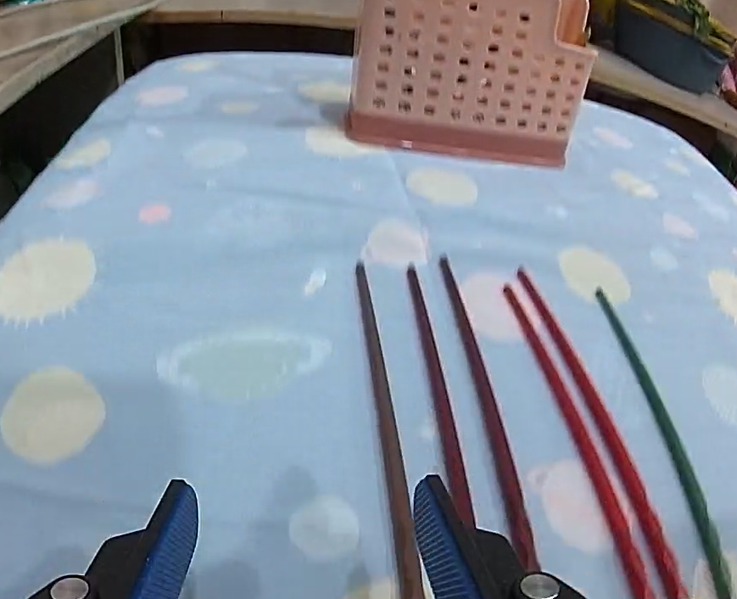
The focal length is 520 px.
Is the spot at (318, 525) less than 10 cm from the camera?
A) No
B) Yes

A

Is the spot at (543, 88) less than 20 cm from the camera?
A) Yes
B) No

B

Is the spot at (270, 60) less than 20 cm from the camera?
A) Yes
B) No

B

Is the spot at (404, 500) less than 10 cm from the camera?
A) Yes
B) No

B

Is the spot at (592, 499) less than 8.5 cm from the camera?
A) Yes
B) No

B

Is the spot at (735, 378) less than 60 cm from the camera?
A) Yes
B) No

A

